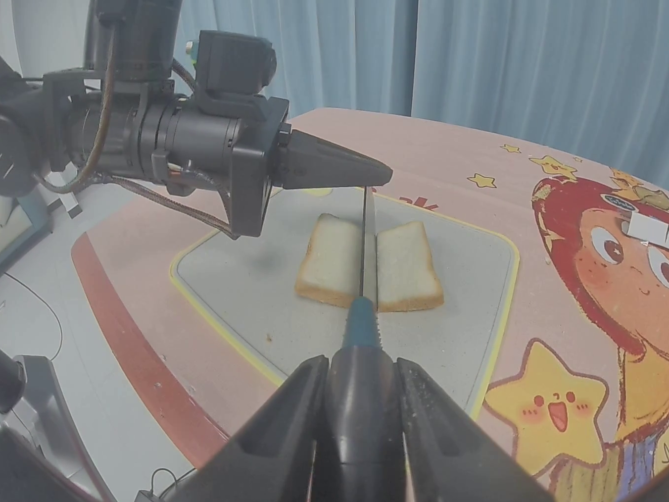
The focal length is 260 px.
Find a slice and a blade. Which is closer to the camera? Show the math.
Slice: at (407, 283), depth: about 17.1 cm
Blade: at (368, 249), depth: about 19.5 cm
Compare the depths: 17.1 < 19.5
Closer to the camera: slice
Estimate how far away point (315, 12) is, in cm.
90.6
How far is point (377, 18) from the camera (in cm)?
81.4
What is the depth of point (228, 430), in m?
0.106
